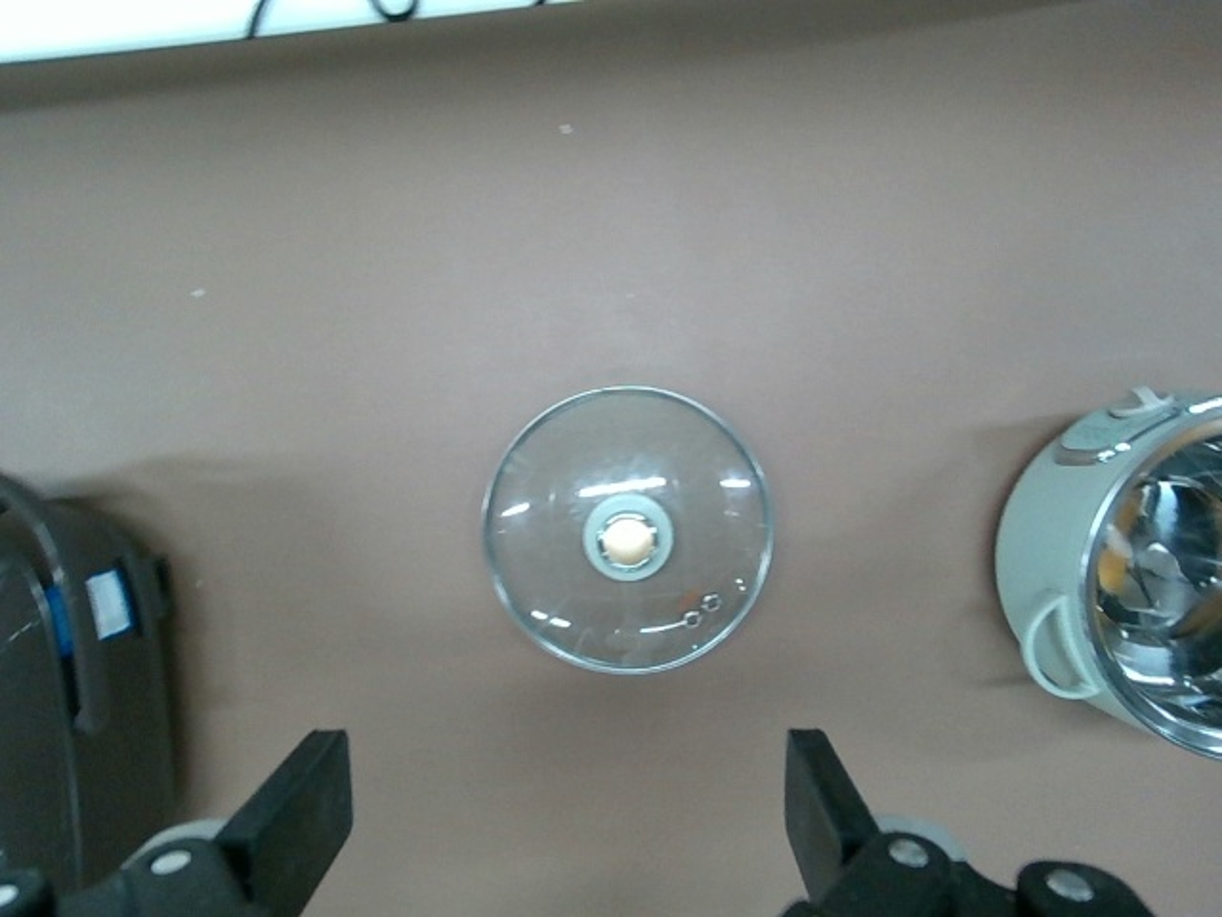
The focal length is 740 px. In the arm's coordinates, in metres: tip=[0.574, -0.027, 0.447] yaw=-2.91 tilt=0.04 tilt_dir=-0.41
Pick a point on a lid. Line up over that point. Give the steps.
Lid: pixel (625, 507)
Spot straight below the gripper: (622, 508)
Error right in the picture ≈ 0.003 m
Error up in the picture ≈ 0.001 m
Picture right, in the arm's axes = (cos(yaw), sin(yaw)) = (cos(-2.91), sin(-2.91)) = (-0.973, -0.230)
Picture up, in the arm's axes = (-sin(yaw), cos(yaw)) = (0.230, -0.973)
Move = error right × picture right + error up × picture up = 0.003 × (-0.973, -0.230) + 0.001 × (0.230, -0.973) = (-0.003, -0.002) m
Goal = tip + move = (0.574, -0.027) + (-0.003, -0.002) = (0.571, -0.029) m
Length of the move = √((-0.003)² + (-0.002)²) = 0.004 m
Already lined up (within 0.02 m)? 0.004 < 0.02, so yes
